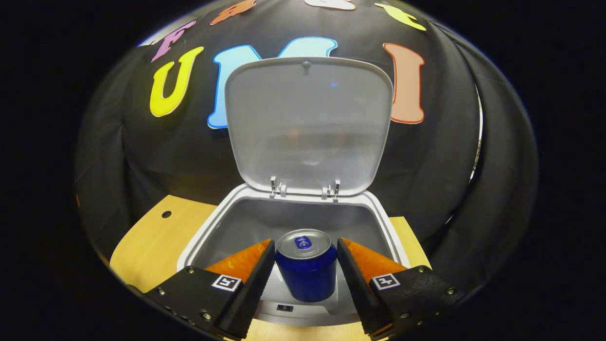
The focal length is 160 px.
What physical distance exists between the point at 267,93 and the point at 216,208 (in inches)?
6.63

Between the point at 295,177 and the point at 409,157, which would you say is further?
the point at 409,157

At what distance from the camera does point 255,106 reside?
0.515 feet

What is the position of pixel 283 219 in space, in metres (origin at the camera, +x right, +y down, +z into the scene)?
(-0.032, 0.092, 0.247)

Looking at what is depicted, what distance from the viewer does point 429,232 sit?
1.624ft

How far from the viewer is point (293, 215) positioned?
24.0 cm

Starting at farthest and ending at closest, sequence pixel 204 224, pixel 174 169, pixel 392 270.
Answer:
pixel 174 169 > pixel 204 224 > pixel 392 270

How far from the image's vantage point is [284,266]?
10.5 centimetres

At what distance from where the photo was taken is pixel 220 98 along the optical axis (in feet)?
1.118

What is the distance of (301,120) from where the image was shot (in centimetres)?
16.4

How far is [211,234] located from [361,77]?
0.251m

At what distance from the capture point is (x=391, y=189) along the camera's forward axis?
1.516ft

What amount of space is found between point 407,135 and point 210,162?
0.614 metres

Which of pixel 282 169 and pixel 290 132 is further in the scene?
pixel 282 169

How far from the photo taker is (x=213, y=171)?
45.7 cm

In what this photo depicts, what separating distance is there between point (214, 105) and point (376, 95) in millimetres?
411

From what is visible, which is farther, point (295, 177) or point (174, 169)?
point (174, 169)

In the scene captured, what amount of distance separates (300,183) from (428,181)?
511mm

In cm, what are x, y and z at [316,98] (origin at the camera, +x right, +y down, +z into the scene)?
(1.4, -8.6, 14.8)

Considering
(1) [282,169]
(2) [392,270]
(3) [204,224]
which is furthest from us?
(1) [282,169]

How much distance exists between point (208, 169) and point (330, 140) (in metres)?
0.447

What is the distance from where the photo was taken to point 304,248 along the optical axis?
0.376ft

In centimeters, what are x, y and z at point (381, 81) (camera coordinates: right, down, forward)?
(8.3, -10.9, 12.5)
